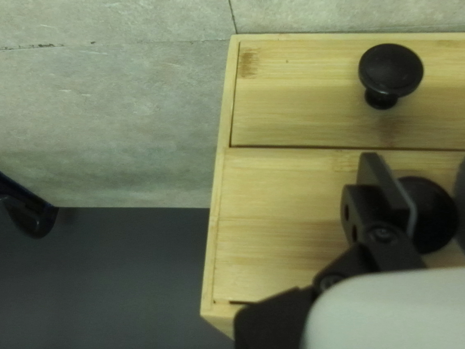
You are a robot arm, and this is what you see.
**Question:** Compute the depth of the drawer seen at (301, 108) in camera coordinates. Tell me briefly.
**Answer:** About 0.227 m.

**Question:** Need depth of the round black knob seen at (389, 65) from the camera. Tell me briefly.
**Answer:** Approximately 0.207 m.

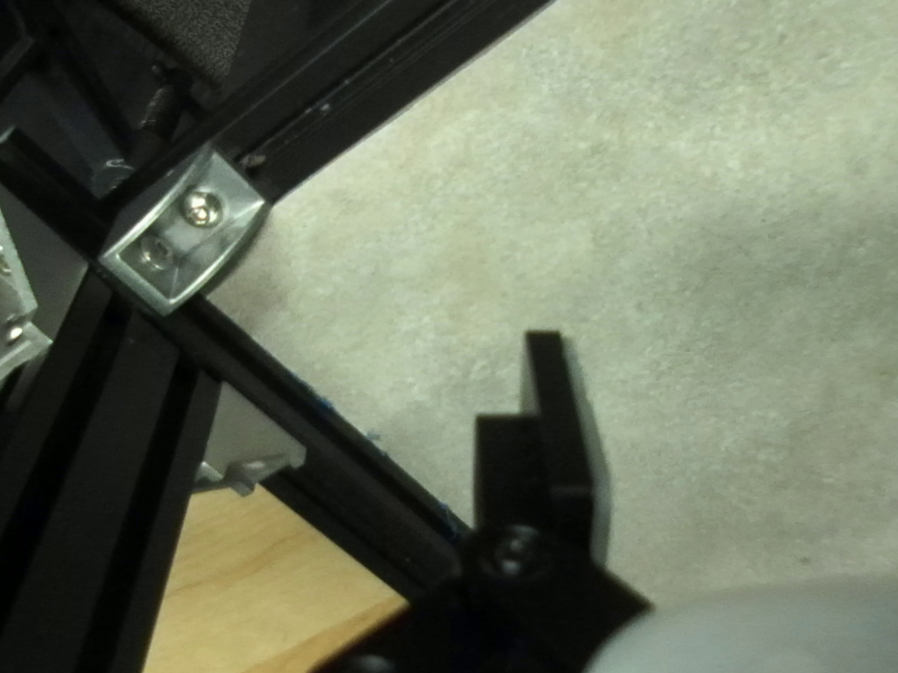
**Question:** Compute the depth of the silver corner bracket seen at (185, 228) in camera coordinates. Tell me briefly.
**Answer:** About 0.226 m.

